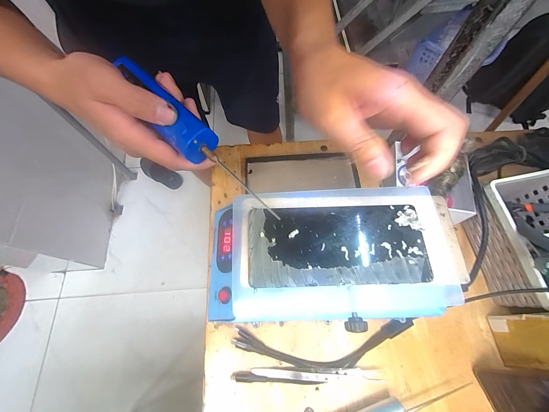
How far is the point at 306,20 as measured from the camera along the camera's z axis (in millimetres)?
215

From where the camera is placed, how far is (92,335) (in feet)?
2.967

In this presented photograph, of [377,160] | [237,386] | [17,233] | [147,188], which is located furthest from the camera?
[147,188]

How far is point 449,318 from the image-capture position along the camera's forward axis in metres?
0.315

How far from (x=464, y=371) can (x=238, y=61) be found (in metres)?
0.644

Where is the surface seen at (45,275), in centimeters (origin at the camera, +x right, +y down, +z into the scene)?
(-89.2, 27.0, 96.5)

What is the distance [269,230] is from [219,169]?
0.711 feet

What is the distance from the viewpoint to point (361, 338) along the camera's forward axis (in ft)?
1.000

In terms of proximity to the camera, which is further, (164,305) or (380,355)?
(164,305)

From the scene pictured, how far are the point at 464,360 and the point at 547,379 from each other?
74 mm

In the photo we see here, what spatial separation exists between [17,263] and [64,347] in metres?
0.356

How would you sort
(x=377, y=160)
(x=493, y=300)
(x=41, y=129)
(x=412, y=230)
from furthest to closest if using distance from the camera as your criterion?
(x=41, y=129) > (x=493, y=300) > (x=412, y=230) > (x=377, y=160)

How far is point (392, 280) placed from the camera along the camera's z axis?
203 mm

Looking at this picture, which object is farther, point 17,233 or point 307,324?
point 17,233

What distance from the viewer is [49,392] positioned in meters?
0.825

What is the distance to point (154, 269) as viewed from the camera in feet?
3.342

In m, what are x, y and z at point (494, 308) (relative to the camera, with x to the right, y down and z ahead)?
(0.282, 0.131, 0.317)

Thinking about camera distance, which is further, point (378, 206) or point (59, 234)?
point (59, 234)

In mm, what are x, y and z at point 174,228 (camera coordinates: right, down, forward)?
(-442, 98, 1100)

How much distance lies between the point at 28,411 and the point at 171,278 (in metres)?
0.565

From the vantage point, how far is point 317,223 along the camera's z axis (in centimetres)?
22.2

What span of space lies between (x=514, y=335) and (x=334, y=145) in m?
0.330

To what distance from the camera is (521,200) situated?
0.336 metres
